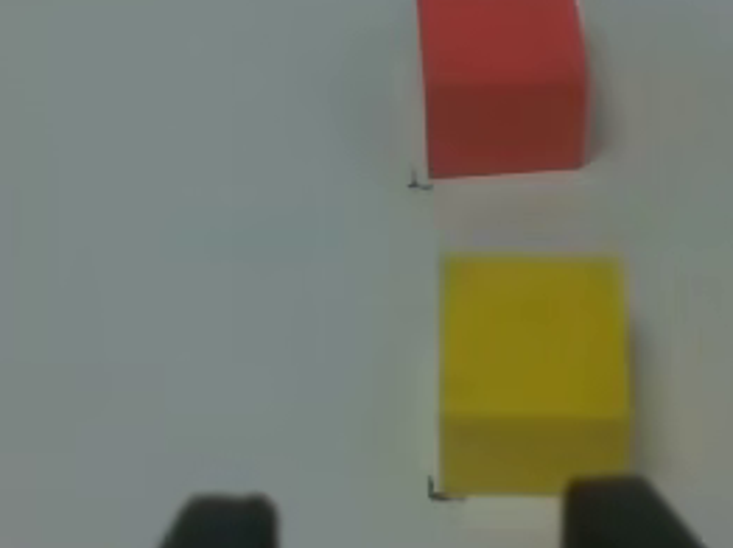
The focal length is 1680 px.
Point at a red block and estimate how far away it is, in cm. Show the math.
Location: (502, 48)
Opposite edges: (424, 71), (586, 60)
Size in pixels = √((586 - 424)² + (71 - 60)²) = 162 px
True size ≈ 3.9 cm
Distance = focal length × true size / size in pixels = 1680 × 3.9 / 162 = 40.4 cm
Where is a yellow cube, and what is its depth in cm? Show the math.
Location: (532, 398)
Opposite edges: (535, 258), (535, 493)
Size in pixels = 493 - 258 = 235 px
True size ≈ 5.3 cm
Distance = focal length × true size / size in pixels = 1680 × 5.3 / 235 = 37.9 cm
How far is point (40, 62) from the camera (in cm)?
47.1
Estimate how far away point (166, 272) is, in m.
0.42
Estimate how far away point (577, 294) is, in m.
0.37
